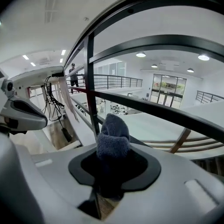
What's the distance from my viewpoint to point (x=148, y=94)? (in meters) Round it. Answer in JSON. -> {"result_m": 6.87}
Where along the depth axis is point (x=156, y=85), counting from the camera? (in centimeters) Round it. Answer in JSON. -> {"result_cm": 603}
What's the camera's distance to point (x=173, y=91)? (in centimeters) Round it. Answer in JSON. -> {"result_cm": 494}
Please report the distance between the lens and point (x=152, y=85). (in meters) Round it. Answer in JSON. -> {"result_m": 6.29}
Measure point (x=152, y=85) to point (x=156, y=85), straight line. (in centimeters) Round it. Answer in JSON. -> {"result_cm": 39}
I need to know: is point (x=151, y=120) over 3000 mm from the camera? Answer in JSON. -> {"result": false}
